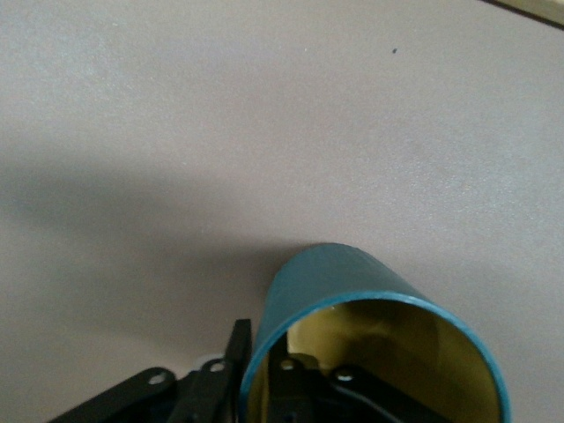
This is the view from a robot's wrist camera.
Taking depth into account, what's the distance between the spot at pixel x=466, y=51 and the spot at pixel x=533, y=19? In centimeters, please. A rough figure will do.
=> 4
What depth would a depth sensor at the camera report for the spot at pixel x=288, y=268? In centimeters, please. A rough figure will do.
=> 18
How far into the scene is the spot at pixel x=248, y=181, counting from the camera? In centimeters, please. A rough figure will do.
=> 19
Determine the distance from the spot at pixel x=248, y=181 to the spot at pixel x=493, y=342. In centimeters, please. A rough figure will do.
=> 17
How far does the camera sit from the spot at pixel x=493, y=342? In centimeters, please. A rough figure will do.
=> 20
